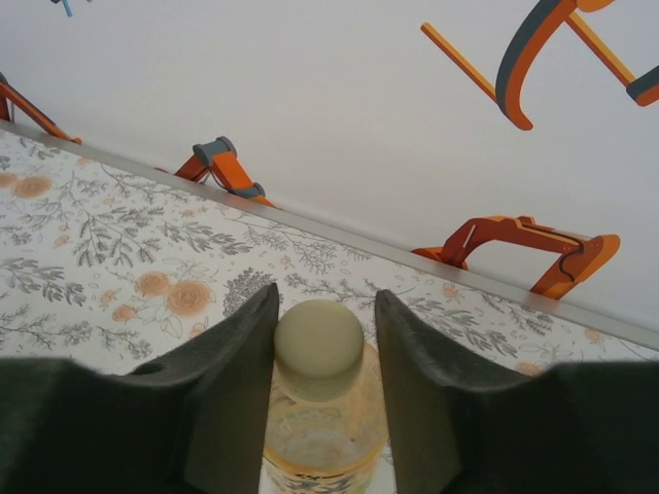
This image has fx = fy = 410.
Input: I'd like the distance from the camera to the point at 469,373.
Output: 0.073m
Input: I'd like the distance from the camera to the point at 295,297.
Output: 0.395m
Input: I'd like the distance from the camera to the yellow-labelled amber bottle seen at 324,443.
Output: 0.146m
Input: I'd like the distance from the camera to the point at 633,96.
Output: 0.291m
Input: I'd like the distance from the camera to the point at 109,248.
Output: 0.421m
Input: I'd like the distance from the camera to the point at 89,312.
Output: 0.369m
